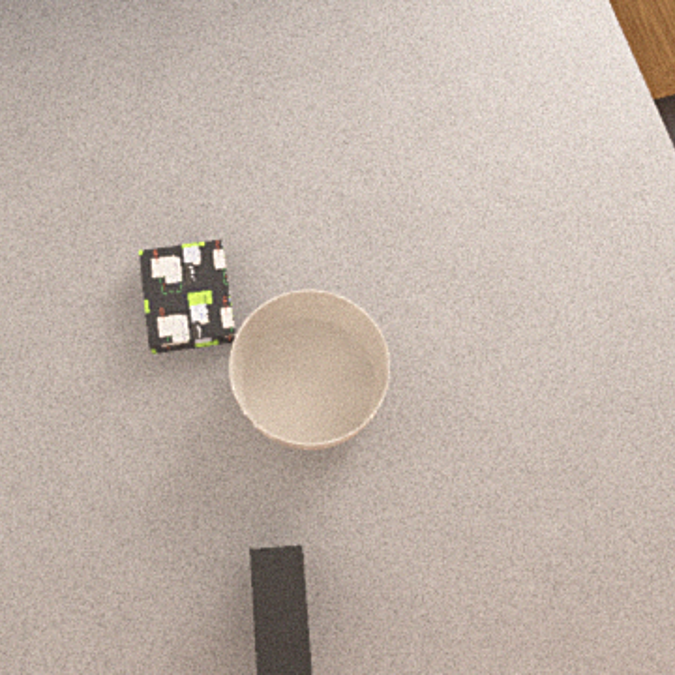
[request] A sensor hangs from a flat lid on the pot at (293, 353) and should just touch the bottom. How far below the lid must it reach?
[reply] 5.6 cm.
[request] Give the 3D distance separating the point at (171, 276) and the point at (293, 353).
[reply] 13.2 cm.
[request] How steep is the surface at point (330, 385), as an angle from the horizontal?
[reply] 0 degrees.
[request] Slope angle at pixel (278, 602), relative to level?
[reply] 0 degrees.
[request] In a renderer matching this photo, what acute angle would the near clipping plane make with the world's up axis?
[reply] 73 degrees.
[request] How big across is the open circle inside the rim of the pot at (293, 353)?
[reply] 13.4 cm.
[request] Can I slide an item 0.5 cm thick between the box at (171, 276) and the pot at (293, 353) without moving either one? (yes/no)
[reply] Yes.
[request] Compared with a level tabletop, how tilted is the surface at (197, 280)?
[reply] 0 degrees.
